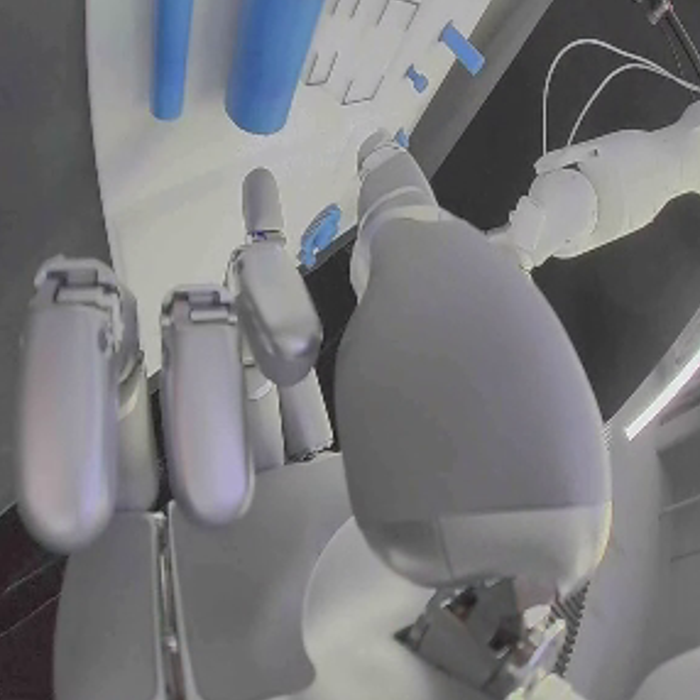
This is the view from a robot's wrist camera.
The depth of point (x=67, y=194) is 0.105 m.
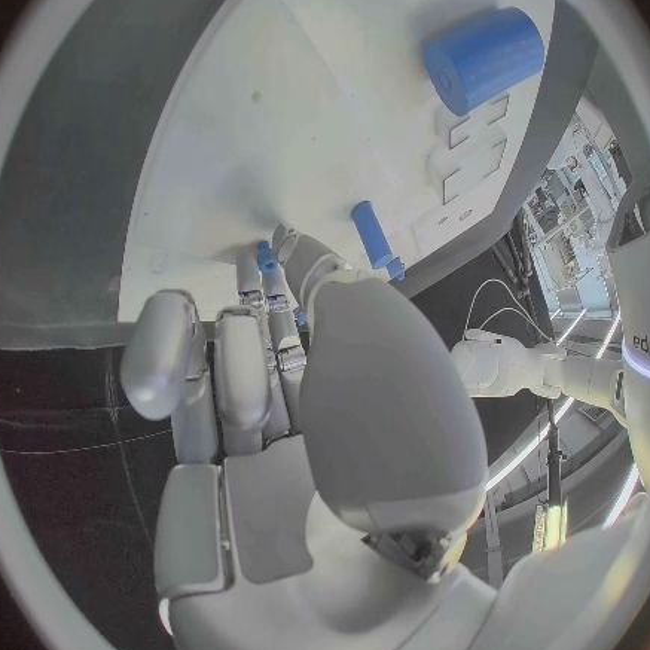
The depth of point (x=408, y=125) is 0.095 m.
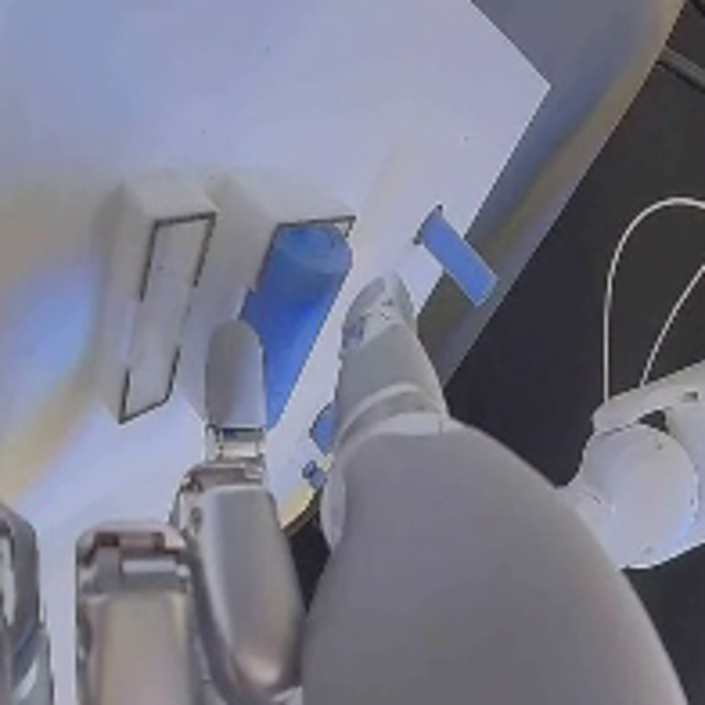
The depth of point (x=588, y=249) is 0.650 m.
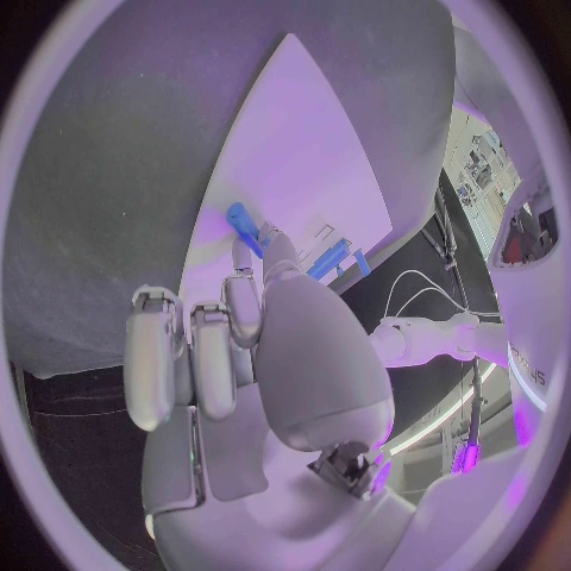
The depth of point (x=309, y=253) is 0.191 m.
